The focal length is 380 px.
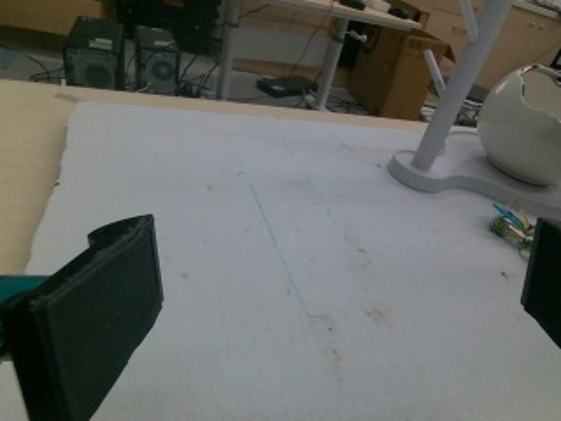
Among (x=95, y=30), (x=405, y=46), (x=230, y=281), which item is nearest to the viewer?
(x=230, y=281)

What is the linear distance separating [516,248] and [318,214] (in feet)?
0.575

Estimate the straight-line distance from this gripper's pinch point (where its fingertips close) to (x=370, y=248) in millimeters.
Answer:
165

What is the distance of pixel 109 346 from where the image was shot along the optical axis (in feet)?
0.220

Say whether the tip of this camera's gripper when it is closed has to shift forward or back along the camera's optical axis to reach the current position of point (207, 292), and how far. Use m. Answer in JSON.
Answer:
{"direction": "forward", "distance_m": 0.097}

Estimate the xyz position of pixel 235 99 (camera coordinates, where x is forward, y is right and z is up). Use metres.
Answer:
(2.149, -0.248, 0.626)

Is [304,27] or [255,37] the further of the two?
[304,27]

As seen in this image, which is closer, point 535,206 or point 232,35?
point 535,206

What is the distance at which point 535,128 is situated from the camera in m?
0.347

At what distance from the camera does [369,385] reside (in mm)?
183

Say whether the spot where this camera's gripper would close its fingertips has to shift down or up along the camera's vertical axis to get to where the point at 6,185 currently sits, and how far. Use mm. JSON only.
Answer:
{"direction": "up", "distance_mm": 24}

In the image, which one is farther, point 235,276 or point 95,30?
point 95,30

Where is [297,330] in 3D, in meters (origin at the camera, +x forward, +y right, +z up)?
(0.200, 0.009, -0.063)

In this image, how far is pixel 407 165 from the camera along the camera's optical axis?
0.359m

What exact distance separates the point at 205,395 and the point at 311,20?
2.396m

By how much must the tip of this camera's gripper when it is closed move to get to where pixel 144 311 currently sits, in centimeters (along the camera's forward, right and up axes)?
(-3.2, -4.5, -1.4)

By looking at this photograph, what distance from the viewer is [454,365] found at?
0.661ft

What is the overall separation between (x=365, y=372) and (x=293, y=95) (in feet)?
7.460

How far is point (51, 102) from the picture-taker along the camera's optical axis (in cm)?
37.8

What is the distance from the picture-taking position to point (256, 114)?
0.443m

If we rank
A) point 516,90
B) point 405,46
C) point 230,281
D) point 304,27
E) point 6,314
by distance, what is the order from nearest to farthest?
point 6,314, point 230,281, point 516,90, point 405,46, point 304,27

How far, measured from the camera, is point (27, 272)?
0.197m

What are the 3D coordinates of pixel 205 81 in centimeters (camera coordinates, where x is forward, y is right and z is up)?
(212.2, -40.9, 71.3)

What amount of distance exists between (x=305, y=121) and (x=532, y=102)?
263mm

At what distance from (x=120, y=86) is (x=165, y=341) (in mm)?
1427

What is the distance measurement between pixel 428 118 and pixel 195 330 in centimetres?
256.0

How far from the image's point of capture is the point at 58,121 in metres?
0.354
